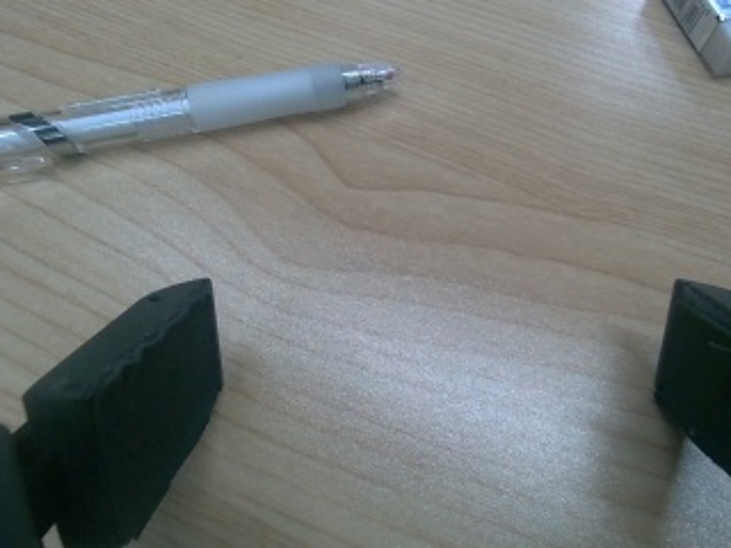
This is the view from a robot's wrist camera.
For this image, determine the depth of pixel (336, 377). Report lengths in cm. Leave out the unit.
10.1
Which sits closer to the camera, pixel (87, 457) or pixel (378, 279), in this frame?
pixel (87, 457)
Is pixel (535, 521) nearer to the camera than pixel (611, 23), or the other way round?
pixel (535, 521)
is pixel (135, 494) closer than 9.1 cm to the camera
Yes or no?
yes
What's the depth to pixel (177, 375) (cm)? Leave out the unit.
7.4
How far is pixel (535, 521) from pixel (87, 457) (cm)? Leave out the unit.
7.2
